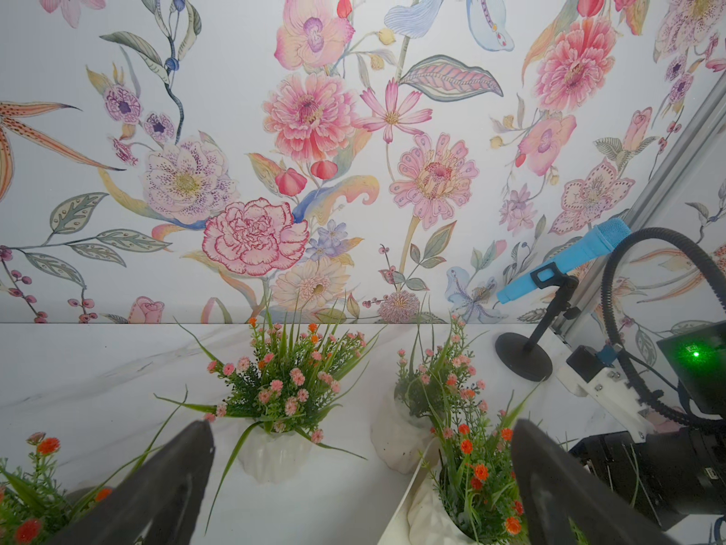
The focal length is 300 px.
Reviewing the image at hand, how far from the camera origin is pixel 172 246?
17.93 inches

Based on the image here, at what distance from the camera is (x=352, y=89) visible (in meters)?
0.40

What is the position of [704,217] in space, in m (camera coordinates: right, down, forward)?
(0.627, -0.095, 0.560)

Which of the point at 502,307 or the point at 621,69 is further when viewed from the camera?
the point at 502,307

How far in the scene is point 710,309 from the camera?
0.55 m

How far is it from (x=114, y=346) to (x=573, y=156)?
799 millimetres

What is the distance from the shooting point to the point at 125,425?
14.62 inches

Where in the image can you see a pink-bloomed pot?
(274, 455)

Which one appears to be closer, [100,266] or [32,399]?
[32,399]

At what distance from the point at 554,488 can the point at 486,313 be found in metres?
0.67

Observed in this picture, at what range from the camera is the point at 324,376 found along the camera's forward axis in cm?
28.9

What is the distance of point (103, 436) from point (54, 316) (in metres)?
0.24

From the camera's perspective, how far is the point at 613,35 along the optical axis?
17.56 inches

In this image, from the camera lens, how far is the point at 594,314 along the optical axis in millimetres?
730

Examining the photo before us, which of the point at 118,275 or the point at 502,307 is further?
the point at 502,307

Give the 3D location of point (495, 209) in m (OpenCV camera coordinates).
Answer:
(0.241, -0.108, 0.555)

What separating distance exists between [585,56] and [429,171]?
27.5cm

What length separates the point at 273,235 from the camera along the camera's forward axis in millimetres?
484
